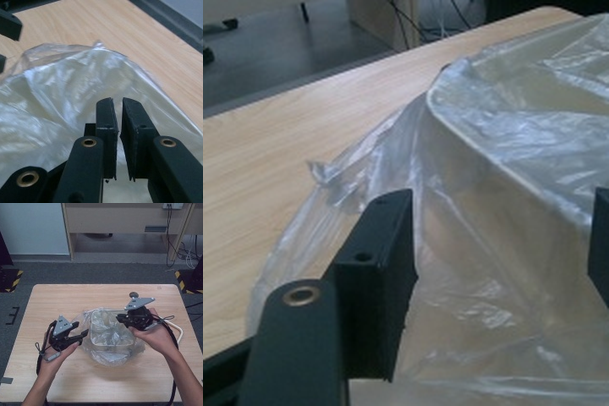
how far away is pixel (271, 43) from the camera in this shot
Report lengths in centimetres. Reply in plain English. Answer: Depth: 193.4 cm.
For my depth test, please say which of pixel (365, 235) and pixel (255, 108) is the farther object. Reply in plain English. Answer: Pixel (255, 108) is farther.
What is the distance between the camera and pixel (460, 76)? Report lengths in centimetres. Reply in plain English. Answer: 18.1 cm.
